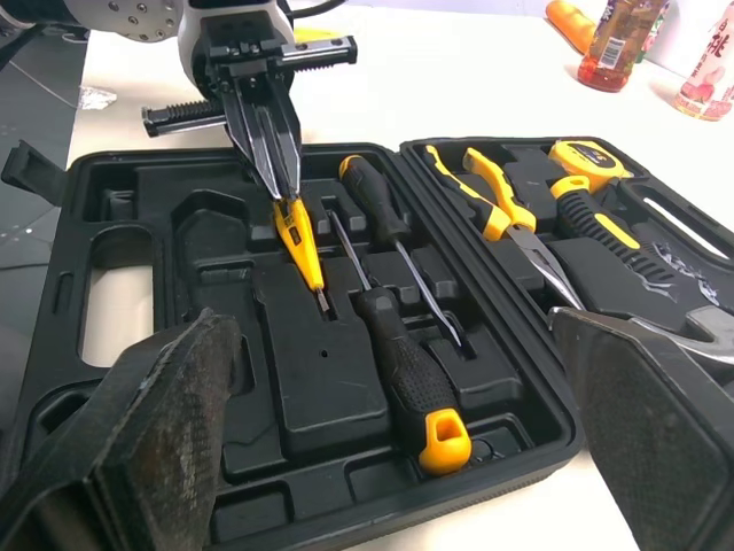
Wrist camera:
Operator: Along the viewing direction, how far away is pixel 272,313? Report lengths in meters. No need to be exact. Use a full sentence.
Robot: From the viewpoint of this photo, pixel 272,313 is 0.20 m away.
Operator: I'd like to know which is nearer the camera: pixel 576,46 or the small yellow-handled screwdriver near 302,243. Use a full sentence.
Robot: Comparing how far pixel 576,46 and the small yellow-handled screwdriver near 302,243 are from the camera, the nearer is the small yellow-handled screwdriver near 302,243.
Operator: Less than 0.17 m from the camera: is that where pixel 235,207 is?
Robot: No
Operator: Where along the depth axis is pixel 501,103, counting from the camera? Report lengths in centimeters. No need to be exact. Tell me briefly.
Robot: The distance from the camera to pixel 501,103 is 49 cm.
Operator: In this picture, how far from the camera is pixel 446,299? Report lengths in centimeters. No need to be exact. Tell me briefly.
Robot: The distance from the camera to pixel 446,299 is 23 cm.
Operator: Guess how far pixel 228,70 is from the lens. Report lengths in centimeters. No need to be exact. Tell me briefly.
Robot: Pixel 228,70 appears at a camera distance of 23 cm.
